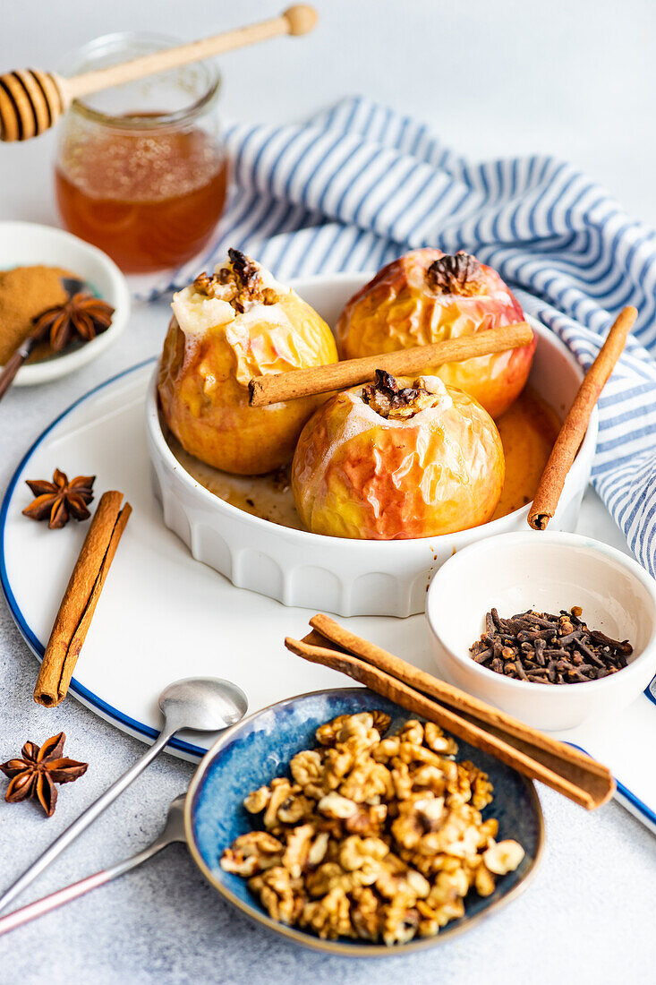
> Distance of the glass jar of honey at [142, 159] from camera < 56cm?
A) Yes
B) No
B
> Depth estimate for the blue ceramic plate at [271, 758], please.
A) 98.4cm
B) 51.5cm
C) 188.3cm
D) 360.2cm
B
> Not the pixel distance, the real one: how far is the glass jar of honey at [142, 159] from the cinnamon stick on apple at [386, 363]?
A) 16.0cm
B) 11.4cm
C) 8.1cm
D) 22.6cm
D
